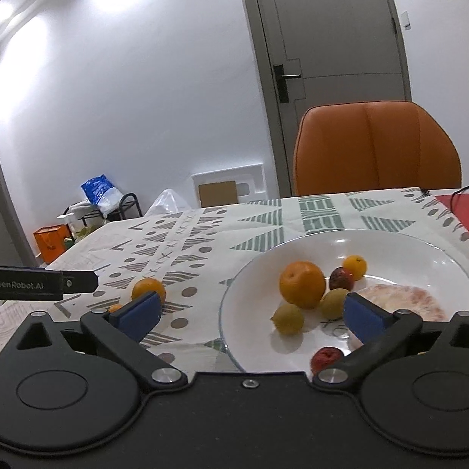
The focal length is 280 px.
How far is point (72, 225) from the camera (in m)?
1.96
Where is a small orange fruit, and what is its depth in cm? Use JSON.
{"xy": [302, 284], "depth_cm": 23.2}
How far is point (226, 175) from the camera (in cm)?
174.5
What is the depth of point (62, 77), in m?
1.61
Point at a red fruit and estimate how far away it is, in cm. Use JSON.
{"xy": [325, 356], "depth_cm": 17.2}
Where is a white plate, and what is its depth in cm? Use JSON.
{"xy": [397, 259], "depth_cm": 25.1}
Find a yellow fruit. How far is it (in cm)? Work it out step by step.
Location: (287, 319)
Opposite edges: (275, 327), (301, 312)
Size in pixels = √((301 - 275)² + (327 - 312)²) = 30 px
Actual size ≈ 2.4 cm
Depth = focal length × actual size / size in pixels = 280 × 2.4 / 30 = 22.4 cm
